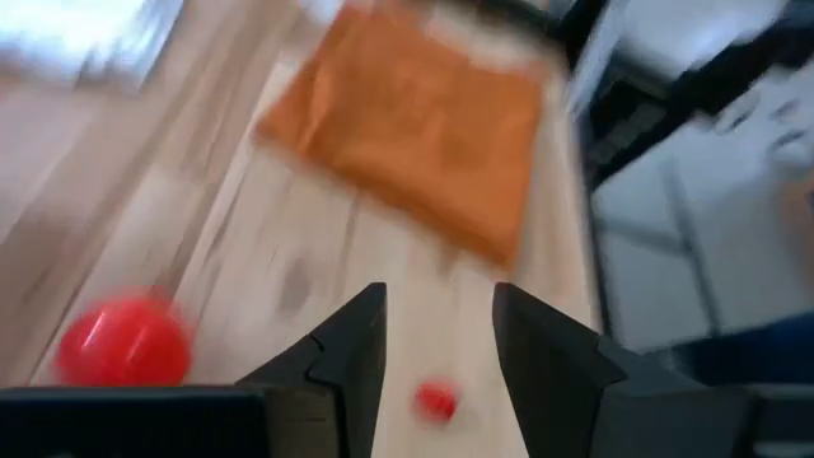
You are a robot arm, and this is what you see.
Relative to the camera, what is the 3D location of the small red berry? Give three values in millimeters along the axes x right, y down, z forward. (17, 104, 252)
